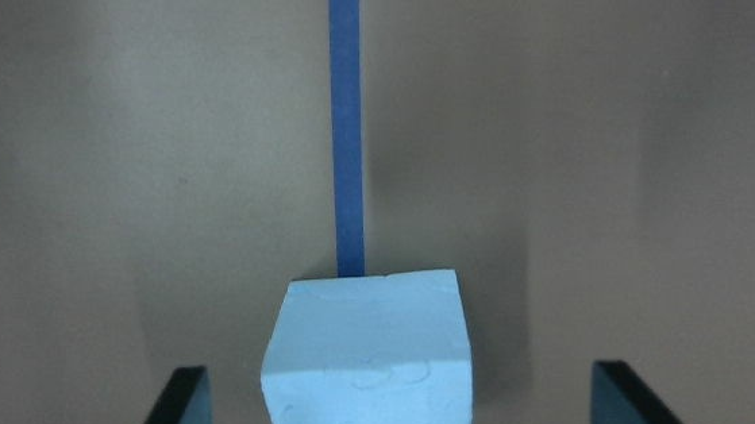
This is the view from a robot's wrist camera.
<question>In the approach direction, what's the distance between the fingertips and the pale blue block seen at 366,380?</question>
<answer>22 mm</answer>
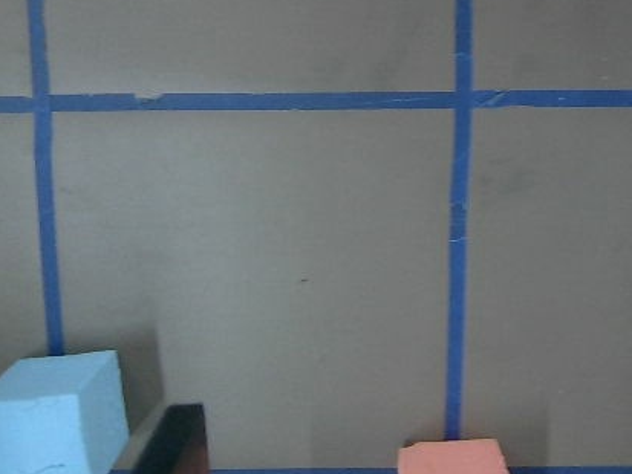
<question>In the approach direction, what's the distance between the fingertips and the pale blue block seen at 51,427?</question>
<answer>214 mm</answer>
